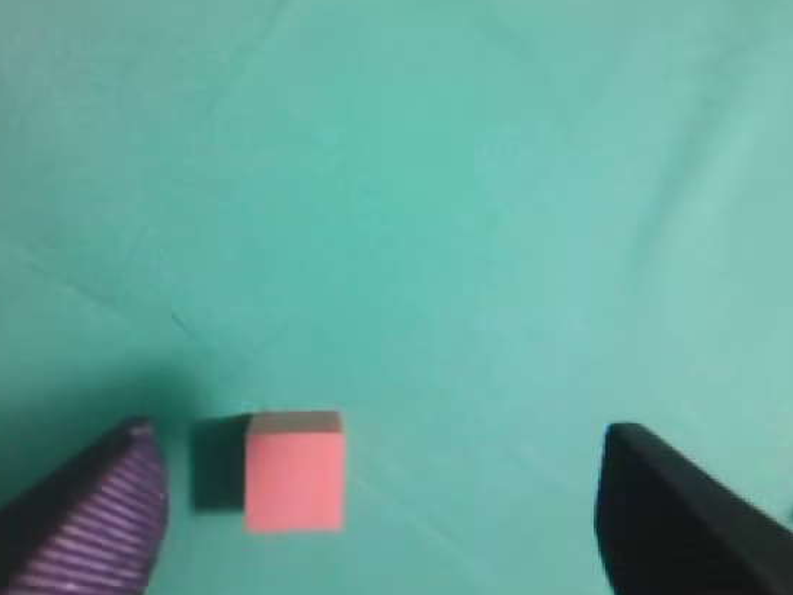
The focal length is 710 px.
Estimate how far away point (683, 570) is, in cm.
8.4
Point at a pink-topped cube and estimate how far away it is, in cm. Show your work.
Location: (296, 450)
Opposite edges: (295, 412), (295, 530)
Size in pixels = 530 - 412 = 118 px
Physical size ≈ 3.6 cm
Depth = focal length · physical size / size in pixels = 710 · 3.6 / 118 = 21.7 cm
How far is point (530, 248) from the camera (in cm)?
24.9
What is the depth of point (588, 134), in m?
0.252
